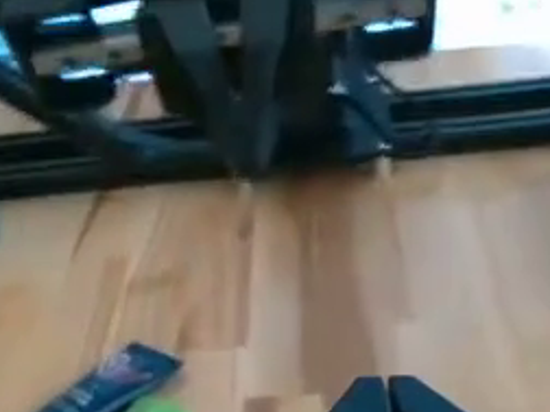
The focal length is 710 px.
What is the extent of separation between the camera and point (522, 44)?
67.3 centimetres

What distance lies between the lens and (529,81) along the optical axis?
1.916 feet

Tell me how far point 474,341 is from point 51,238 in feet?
1.032

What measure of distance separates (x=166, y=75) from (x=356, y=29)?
0.284ft

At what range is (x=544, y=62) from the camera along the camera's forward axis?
630 mm

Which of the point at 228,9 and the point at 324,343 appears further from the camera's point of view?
the point at 324,343

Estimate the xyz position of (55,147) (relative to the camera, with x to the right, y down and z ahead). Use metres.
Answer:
(-0.179, -0.047, 0.606)

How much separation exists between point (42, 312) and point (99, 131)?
152 millimetres

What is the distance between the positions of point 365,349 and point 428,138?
20.9 centimetres

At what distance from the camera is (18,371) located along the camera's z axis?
429 mm

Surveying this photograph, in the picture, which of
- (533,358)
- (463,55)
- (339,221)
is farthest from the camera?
(463,55)

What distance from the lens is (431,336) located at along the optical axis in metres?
0.403

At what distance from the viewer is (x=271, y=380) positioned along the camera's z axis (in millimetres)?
393

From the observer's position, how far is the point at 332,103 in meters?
0.549

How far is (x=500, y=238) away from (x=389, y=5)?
0.210 meters

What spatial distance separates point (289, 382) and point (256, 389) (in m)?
0.019

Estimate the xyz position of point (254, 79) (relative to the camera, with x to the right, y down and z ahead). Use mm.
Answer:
(-7, -49, 284)

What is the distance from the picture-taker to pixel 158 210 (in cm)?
54.5

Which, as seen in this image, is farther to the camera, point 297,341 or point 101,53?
point 297,341

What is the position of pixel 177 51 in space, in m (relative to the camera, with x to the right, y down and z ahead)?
(-0.037, -0.060, 0.289)

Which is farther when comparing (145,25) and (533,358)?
(533,358)

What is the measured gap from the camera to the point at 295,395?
1.254 feet

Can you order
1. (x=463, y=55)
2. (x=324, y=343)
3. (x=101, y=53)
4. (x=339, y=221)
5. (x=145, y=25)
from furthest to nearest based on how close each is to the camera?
1. (x=463, y=55)
2. (x=339, y=221)
3. (x=324, y=343)
4. (x=101, y=53)
5. (x=145, y=25)
